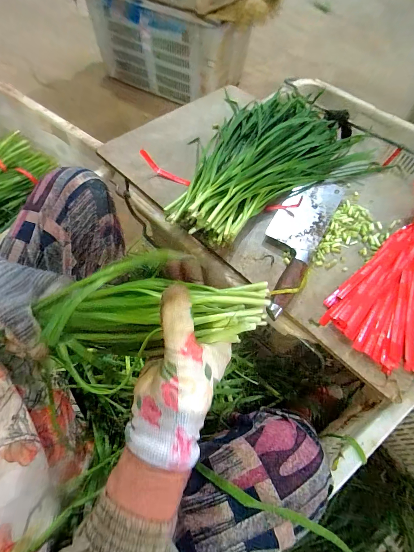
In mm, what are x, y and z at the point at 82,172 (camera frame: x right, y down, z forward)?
(-181, -151, 411)

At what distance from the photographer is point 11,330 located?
24.9 cm

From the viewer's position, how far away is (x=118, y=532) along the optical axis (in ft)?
0.615

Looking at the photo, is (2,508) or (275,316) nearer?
(2,508)

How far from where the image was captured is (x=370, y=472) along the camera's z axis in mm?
608

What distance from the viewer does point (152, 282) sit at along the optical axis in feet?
0.843

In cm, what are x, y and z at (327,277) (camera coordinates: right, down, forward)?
(19.5, 0.3, 45.5)

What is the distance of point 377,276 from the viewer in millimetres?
443

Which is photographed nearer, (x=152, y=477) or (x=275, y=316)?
(x=152, y=477)

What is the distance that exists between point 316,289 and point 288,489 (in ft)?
0.902

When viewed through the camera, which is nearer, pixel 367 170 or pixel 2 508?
pixel 2 508

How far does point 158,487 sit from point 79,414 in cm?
22.5

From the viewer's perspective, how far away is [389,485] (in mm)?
614

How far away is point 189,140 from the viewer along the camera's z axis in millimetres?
610

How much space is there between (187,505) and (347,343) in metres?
0.278

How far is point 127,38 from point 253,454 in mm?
1608

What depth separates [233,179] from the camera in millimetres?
462

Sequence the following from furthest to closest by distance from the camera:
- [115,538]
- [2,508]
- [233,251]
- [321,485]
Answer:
[233,251]
[321,485]
[2,508]
[115,538]

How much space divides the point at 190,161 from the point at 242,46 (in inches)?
41.85

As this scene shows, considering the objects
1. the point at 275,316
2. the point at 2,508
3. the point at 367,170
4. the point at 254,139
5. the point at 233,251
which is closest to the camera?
the point at 2,508

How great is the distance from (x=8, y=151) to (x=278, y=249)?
2.567 ft

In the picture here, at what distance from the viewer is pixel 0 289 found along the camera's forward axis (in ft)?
0.822

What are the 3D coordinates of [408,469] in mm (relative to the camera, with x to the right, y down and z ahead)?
(441, 423, 616)
